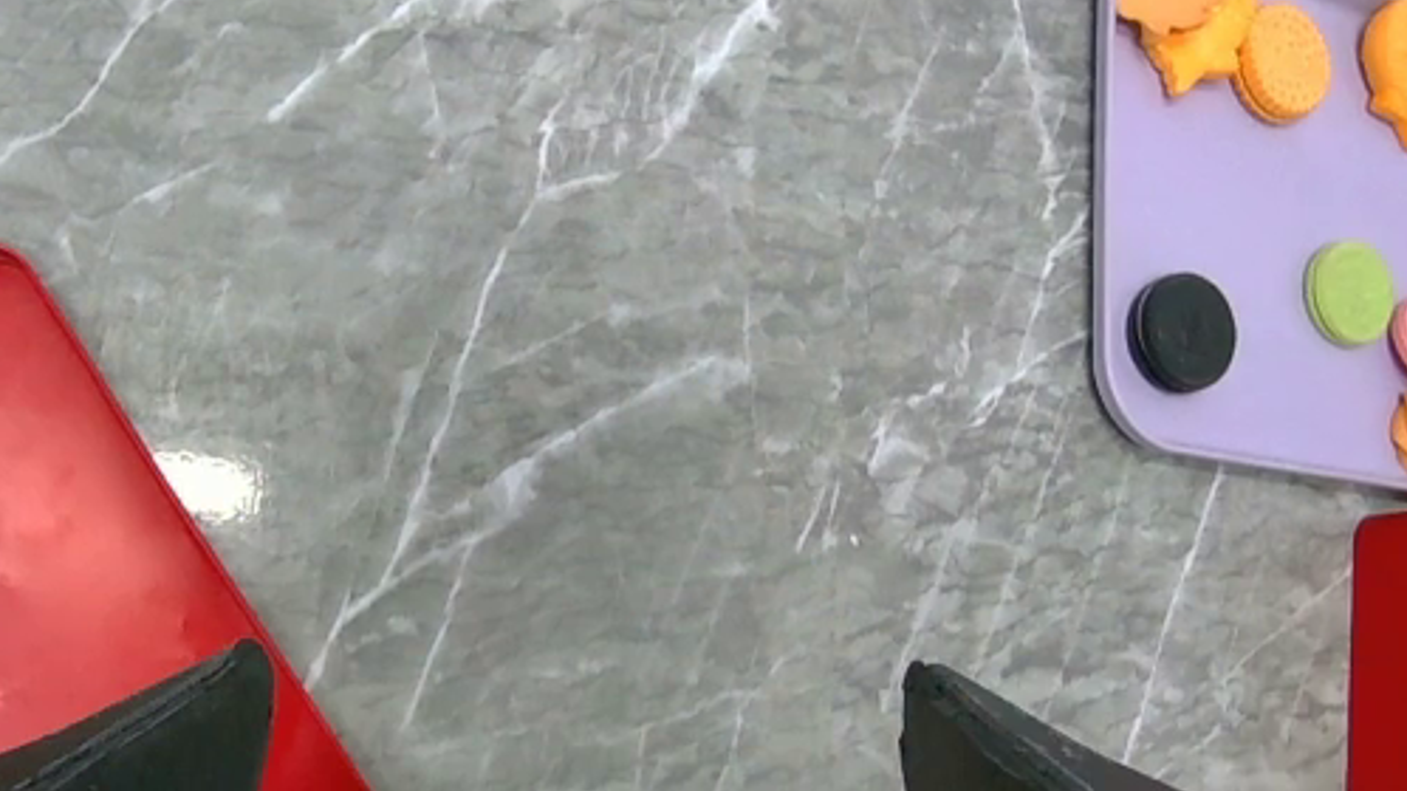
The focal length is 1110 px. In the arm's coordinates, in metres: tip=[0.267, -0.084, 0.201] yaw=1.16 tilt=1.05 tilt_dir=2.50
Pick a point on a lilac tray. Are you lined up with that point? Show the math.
Lilac tray: at (1210, 190)
Where the gripper would land if lowered straight down: (377, 683)
Error right in the image ≈ 0.326 m
Error up in the image ≈ 0.203 m
Image right, in the arm's axes = (cos(yaw), sin(yaw)) = (cos(1.16), sin(1.16)) = (0.399, 0.917)
Image up, in the arm's axes = (-sin(yaw), cos(yaw)) = (-0.917, 0.399)
Move = error right · image right + error up · image up = 0.326 · (0.399, 0.917) + 0.203 · (-0.917, 0.399) = (-0.056, 0.380) m
Target = tip + move = (0.267, -0.084) + (-0.056, 0.380) = (0.211, 0.296) m
Distance to move = √((-0.056)² + 0.380²) = 0.384 m
Lined up (within 0.02 m)? 0.384 ≥ 0.02, so no
